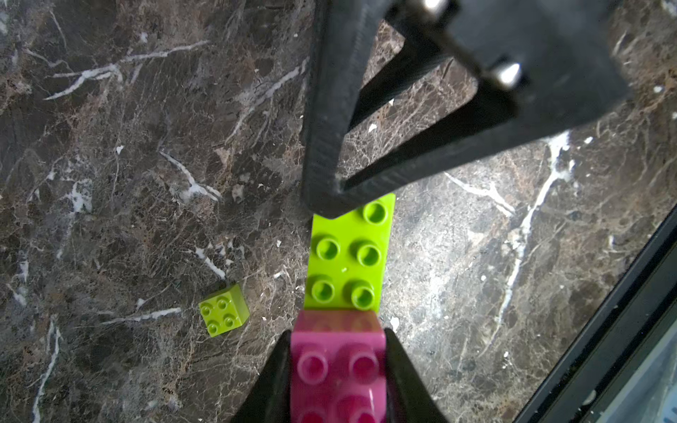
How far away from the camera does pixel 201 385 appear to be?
23.7 cm

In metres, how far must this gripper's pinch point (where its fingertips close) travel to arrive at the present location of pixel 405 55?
0.119

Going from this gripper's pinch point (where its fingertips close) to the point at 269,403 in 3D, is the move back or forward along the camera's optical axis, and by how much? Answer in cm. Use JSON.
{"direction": "back", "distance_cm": 3.2}

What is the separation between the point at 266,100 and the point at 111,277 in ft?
0.737

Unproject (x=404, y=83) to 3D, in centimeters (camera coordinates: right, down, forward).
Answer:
(3.3, -5.3, 11.0)

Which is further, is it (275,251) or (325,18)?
(275,251)

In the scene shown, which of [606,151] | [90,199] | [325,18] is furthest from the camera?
[90,199]

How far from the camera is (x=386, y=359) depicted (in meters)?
0.081

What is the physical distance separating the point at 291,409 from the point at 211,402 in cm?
22.7

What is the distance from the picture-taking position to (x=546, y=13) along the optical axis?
4.1 centimetres

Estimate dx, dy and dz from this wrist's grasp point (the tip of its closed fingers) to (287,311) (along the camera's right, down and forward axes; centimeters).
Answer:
(-4.4, 4.6, 13.4)

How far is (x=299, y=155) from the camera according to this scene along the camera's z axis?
222mm

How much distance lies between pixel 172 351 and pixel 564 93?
32.2 cm

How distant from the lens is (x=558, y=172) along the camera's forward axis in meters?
0.212

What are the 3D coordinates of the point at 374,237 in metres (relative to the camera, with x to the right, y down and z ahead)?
(0.017, 0.012, 0.096)

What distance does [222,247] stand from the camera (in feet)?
0.752

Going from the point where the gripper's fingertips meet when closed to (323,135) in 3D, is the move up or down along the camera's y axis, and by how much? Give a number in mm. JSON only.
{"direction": "up", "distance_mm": 69}

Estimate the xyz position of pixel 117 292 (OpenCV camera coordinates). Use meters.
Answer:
(-0.214, 0.081, 0.236)

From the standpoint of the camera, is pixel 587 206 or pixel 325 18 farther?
pixel 587 206

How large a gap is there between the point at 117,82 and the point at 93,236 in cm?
14.2

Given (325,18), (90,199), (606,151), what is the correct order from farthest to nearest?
(90,199)
(606,151)
(325,18)

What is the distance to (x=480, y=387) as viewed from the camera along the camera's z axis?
8.85 inches

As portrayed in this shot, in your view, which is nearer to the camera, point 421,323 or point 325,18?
point 325,18

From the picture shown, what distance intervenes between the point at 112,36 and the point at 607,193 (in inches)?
18.68

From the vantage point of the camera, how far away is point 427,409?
61mm

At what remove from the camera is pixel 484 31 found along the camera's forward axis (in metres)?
0.045

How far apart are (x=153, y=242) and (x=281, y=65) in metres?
0.201
